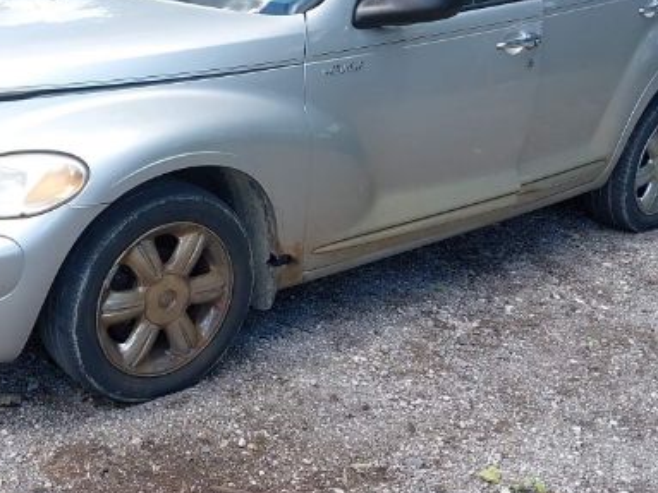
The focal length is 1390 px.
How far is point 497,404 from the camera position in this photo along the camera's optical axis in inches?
186

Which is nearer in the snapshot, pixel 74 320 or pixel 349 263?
pixel 74 320

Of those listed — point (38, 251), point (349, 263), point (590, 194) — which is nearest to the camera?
point (38, 251)

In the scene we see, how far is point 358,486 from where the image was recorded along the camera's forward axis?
4.15 meters

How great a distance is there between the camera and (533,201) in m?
5.75

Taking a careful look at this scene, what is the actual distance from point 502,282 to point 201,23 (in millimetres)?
1853

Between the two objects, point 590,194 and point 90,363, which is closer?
point 90,363

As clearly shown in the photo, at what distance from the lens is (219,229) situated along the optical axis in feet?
14.7

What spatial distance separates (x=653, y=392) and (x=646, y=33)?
1.77 m

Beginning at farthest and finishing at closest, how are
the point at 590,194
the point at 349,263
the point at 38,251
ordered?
the point at 590,194 → the point at 349,263 → the point at 38,251

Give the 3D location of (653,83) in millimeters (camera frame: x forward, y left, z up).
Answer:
(6045, -1384, 700)

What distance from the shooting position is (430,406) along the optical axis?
468 cm

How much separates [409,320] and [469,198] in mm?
519

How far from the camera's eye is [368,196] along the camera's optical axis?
495 cm

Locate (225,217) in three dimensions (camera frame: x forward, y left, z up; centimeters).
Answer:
(448, 33, 9)

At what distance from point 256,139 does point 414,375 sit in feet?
3.36

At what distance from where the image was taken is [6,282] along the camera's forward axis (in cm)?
400

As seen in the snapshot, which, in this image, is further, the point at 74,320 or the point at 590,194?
the point at 590,194

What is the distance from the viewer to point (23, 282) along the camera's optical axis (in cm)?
402

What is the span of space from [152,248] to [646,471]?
66.0 inches

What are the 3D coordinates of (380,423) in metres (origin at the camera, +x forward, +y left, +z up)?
(4.54, -0.16, -0.57)

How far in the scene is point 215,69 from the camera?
4451mm

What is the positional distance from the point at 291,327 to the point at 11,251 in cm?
147
